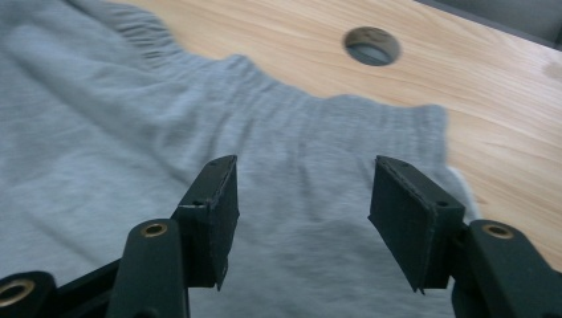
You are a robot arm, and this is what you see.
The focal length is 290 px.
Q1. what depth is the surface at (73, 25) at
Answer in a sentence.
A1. From where the picture was taken, the surface at (73, 25) is about 20.5 centimetres away.

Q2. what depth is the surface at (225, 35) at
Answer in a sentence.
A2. From where the picture was taken, the surface at (225, 35) is about 24.5 centimetres away.

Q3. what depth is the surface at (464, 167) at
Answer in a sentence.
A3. From where the picture was taken, the surface at (464, 167) is about 19.0 centimetres away.

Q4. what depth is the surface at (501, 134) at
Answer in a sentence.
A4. From where the picture was taken, the surface at (501, 134) is about 20.5 centimetres away.

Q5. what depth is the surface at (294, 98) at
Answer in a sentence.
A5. From where the picture was taken, the surface at (294, 98) is about 19.0 centimetres away.

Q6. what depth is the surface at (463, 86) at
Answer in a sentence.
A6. From where the picture was taken, the surface at (463, 86) is about 22.6 centimetres away.

